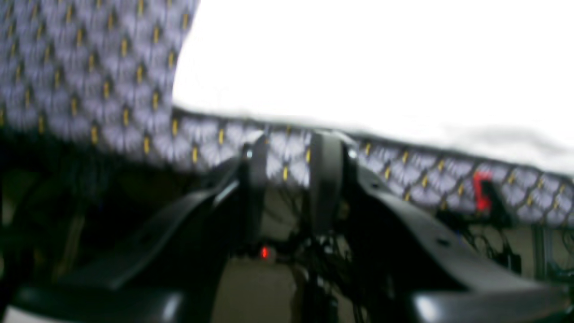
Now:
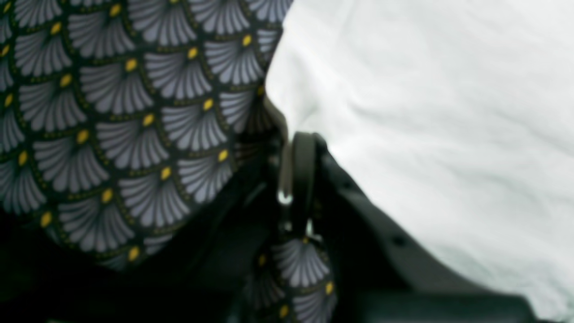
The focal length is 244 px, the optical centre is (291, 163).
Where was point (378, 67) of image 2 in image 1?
[269, 23]
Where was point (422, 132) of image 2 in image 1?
[306, 51]
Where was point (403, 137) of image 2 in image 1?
[294, 56]
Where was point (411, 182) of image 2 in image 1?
[306, 80]
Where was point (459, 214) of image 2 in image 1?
[342, 92]
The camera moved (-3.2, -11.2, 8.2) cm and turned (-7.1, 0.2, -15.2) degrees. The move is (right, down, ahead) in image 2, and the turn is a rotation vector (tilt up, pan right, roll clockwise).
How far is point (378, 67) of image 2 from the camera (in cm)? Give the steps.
Match in image 1: (269, 23)
Lens distortion: small
With the camera's turn undone = (269, 23) rotated by (7.1, -0.2, 15.2) degrees = (311, -21)
Parallax in y = -21 - 67 = -88 px
Pixels from centre = -21 - 163 = -184 px
Depth = (focal length × move down - pixels from centre × move ahead) / parallax = (244 × (-11.2) - (-184) × 8.2) / (-88) = (-2732.8 - (-1508.8)) / (-88) = -1224 / (-88) = 13.9 cm
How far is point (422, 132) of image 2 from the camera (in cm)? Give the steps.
Match in image 1: (306, 51)
Lens distortion: small
With the camera's turn undone = (306, 51) rotated by (7.1, -0.2, 15.2) degrees = (341, 21)
Parallax in y = 21 - 132 = -111 px
Pixels from centre = 21 - 163 = -142 px
Depth = (focal length × move down - pixels from centre × move ahead) / parallax = (244 × (-11.2) - (-142) × 8.2) / (-111) = (-2732.8 - (-1164.4)) / (-111) = -1568.4 / (-111) = 14.1 cm
